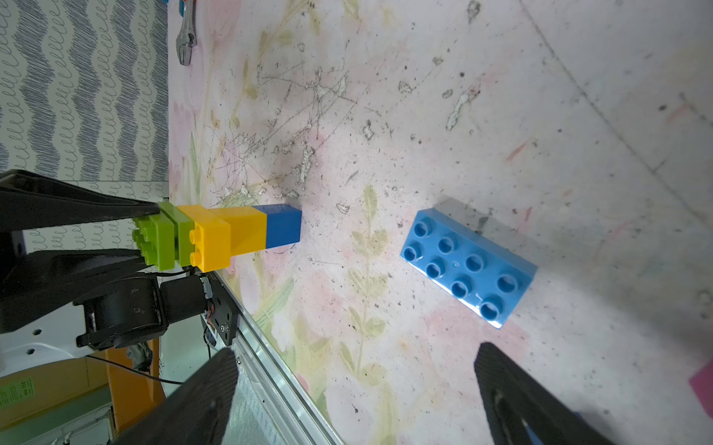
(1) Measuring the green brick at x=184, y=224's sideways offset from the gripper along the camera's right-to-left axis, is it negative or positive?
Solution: Positive
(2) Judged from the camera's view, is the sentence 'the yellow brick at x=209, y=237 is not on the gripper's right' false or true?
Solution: True
